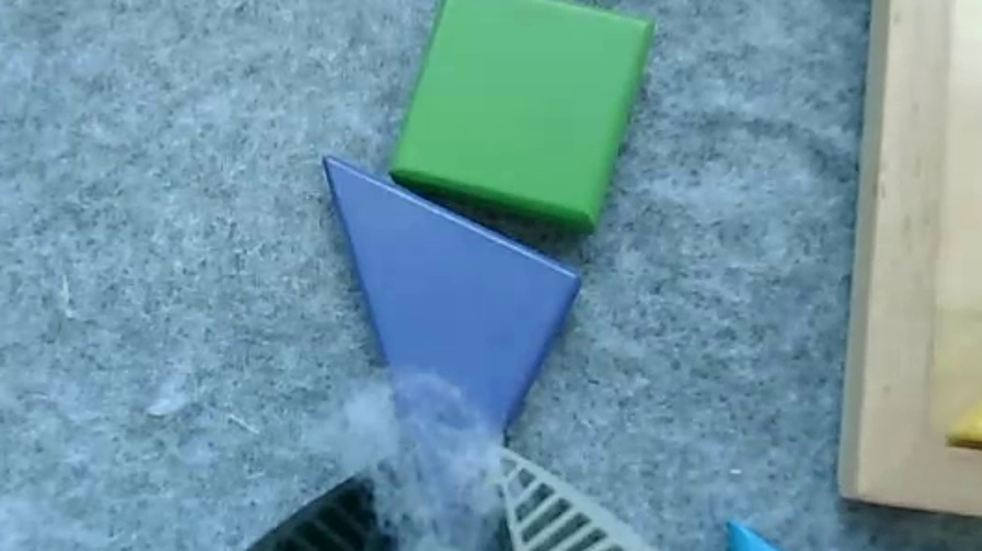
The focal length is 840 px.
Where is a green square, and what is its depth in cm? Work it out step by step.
Location: (531, 78)
Edges: (492, 205), (550, 0)
Apparent size = √((550 - 492)² + (205 - 0)²) = 213 px
Actual size ≈ 3.4 cm
Depth = focal length · actual size / apparent size = 840 · 3.4 / 213 = 13.4 cm
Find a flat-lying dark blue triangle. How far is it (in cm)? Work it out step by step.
Location: (468, 307)
Edges: (384, 357), (456, 215)
Apparent size = √((456 - 384)² + (357 - 215)²) = 159 px
Actual size ≈ 2.5 cm
Depth = focal length · actual size / apparent size = 840 · 2.5 / 159 = 13.2 cm
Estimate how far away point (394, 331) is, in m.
0.131
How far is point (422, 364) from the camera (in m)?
0.130
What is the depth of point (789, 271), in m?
0.135
